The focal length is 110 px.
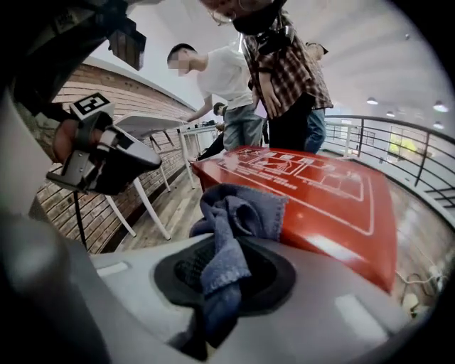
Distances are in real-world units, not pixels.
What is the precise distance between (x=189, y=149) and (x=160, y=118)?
2.061m

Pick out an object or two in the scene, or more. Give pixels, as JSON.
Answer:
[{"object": "cloth", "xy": [231, 234]}]

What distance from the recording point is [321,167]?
12.5 cm

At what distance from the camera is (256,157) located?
0.206m

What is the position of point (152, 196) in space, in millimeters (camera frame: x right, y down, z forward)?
(-919, 173, 1139)

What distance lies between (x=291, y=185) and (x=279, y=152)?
0.128m

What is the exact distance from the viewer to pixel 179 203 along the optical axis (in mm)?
1070

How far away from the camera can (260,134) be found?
2.951 ft

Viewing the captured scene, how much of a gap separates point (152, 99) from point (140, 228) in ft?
5.584

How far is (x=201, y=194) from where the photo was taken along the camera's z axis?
3.833 ft

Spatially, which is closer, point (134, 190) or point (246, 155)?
point (246, 155)

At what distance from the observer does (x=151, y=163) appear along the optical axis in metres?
0.147

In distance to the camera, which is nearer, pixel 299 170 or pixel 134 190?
pixel 299 170

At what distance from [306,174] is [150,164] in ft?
0.733

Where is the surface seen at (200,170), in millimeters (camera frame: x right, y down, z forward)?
(-56, -23, 209)

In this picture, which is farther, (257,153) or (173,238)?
(173,238)

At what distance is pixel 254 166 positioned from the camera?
16.9 cm

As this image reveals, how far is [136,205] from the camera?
0.880m
